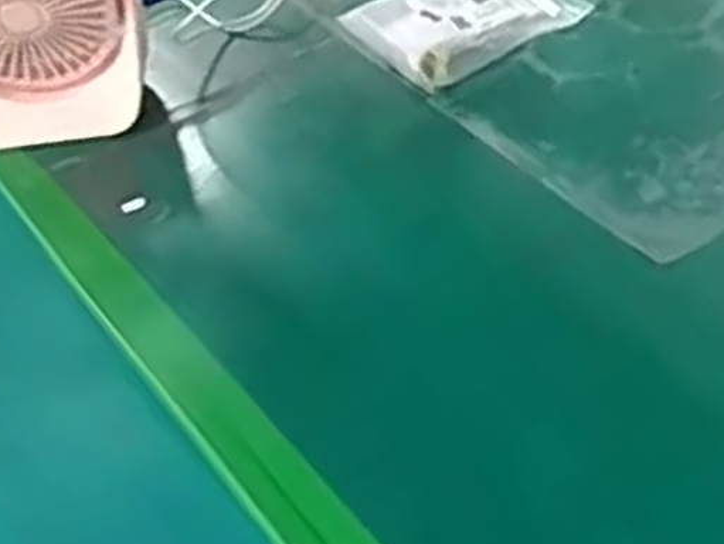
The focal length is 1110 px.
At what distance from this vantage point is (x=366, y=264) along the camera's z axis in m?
0.673

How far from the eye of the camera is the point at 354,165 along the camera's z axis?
0.685m

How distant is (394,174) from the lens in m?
0.679

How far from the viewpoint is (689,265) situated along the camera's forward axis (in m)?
0.708

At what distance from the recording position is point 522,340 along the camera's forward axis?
2.357 feet

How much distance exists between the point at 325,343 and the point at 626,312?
0.197m

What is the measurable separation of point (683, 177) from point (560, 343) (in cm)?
15.2

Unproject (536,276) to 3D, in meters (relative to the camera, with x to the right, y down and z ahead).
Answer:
(0.108, 0.003, 0.685)

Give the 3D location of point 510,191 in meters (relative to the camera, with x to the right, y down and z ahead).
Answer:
(0.090, -0.048, 0.669)

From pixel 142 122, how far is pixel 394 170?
16.1 centimetres

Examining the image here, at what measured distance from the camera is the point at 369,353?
2.281ft

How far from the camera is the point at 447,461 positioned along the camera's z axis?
30.07 inches

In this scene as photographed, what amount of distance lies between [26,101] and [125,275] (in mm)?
171

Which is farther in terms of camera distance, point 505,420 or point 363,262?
point 505,420

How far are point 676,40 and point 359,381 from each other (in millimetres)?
301

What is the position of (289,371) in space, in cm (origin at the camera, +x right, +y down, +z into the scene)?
(-4.5, 6.2, 69.2)

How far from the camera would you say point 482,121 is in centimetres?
67.5

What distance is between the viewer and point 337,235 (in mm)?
675

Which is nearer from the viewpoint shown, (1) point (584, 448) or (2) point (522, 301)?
(2) point (522, 301)

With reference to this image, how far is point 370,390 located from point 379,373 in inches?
0.63
